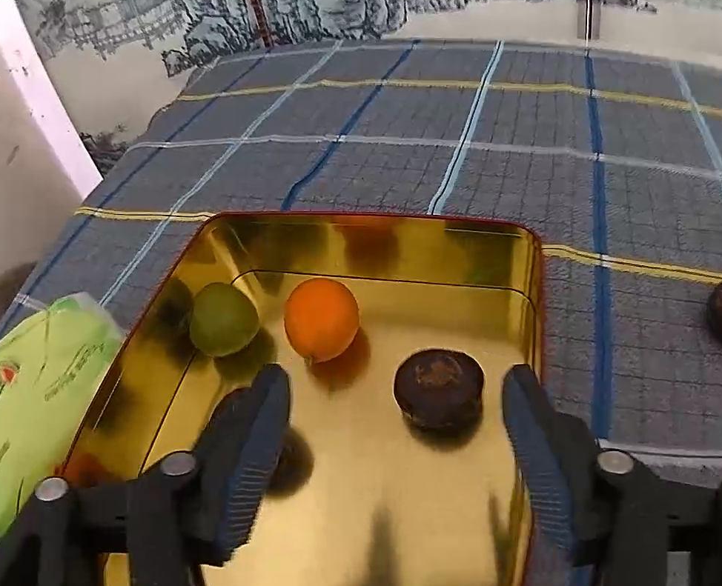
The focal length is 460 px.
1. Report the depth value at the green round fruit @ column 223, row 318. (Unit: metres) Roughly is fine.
0.22 m
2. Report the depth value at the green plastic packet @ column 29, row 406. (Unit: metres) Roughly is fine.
0.17 m
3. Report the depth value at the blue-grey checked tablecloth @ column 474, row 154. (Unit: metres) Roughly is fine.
0.31 m
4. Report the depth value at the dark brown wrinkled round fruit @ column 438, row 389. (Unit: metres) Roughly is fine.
0.18 m
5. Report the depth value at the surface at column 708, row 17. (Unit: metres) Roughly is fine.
0.43 m
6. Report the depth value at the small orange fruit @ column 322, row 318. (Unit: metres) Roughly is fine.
0.21 m
